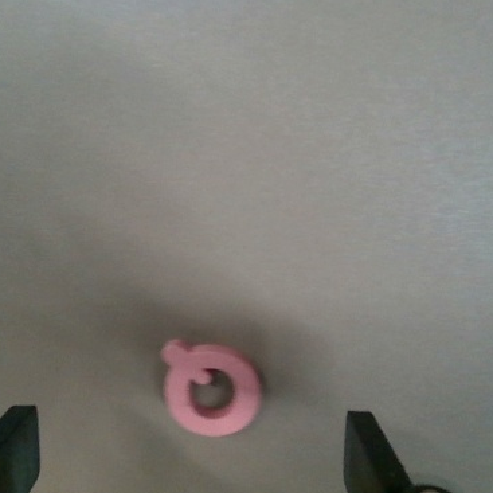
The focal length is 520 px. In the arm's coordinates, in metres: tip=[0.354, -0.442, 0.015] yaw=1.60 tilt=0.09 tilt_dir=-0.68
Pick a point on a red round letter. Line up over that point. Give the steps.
Red round letter: pixel (211, 390)
Spot straight below the gripper: (199, 407)
Error right in the image: about 0.004 m
Error up in the image: about 0.004 m
Image right, in the arm's axes = (cos(yaw), sin(yaw)) = (cos(1.60), sin(1.60)) = (-0.029, 1.000)
Image up, in the arm's axes = (-sin(yaw), cos(yaw)) = (-1.000, -0.029)
Move = error right * image right + error up * image up = 0.004 * (-0.029, 1.000) + 0.004 * (-1.000, -0.029) = (-0.004, 0.004) m
New position = tip + move = (0.354, -0.442) + (-0.004, 0.004) = (0.350, -0.438) m
Length of the move = sqrt((-0.004)^2 + 0.004^2) = 0.006 m
Already lined up (within 0.02 m)? 0.006 < 0.02, so yes
